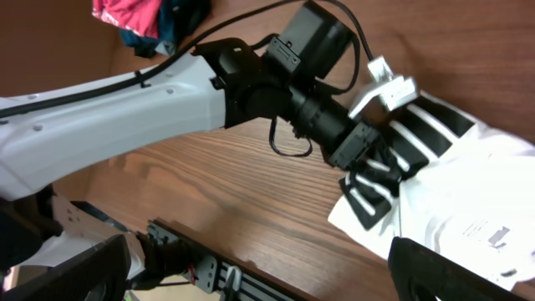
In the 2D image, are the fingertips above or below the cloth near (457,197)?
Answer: In the 2D image, the fingertips are below the cloth near (457,197).
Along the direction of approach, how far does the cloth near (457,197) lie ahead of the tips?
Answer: About 7.7 in, forward only.
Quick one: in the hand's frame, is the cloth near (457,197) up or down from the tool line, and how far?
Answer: Move the gripper 4.4 in down.
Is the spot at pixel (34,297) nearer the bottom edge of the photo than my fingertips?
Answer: Yes.
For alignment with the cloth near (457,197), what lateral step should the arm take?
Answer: Close to 8.9 in right.
